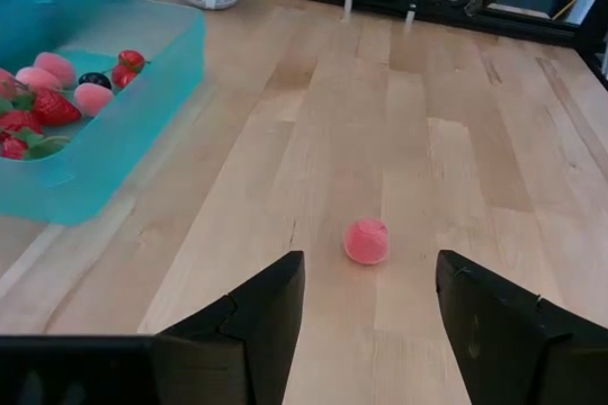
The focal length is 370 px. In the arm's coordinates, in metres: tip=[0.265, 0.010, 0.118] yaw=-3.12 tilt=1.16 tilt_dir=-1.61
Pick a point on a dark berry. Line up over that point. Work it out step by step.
Dark berry: pixel (94, 78)
Where the gripper would land: below the image
Error right in the image ~ -0.232 m
Error up in the image ~ 0.267 m
Image right, in the arm's axes = (cos(yaw), sin(yaw)) = (cos(-3.12), sin(-3.12)) = (-1.000, -0.022)
Image up, in the arm's axes = (-sin(yaw), cos(yaw)) = (0.022, -1.000)
Move = error right * image right + error up * image up = -0.232 * (-1.000, -0.022) + 0.267 * (0.022, -1.000) = (0.238, -0.262) m
Goal = tip + move = (0.265, 0.010) + (0.238, -0.262) = (0.503, -0.252) m
Length of the move = sqrt(0.238**2 + (-0.262)**2) = 0.354 m
Lined up before moving (within 0.02 m)? 0.354 >= 0.02, so no
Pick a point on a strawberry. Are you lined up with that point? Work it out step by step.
Strawberry: pixel (56, 113)
Where the gripper would land: below the image
Error right in the image ~ -0.243 m
Error up in the image ~ 0.216 m
Image right, in the arm's axes = (cos(yaw), sin(yaw)) = (cos(-3.12), sin(-3.12)) = (-1.000, -0.022)
Image up, in the arm's axes = (-sin(yaw), cos(yaw)) = (0.022, -1.000)
Move = error right * image right + error up * image up = -0.243 * (-1.000, -0.022) + 0.216 * (0.022, -1.000) = (0.248, -0.211) m
Goal = tip + move = (0.265, 0.010) + (0.248, -0.211) = (0.513, -0.201) m
Length of the move = sqrt(0.248**2 + (-0.211)**2) = 0.326 m
Lined up (within 0.02 m)? 0.326 >= 0.02, so no
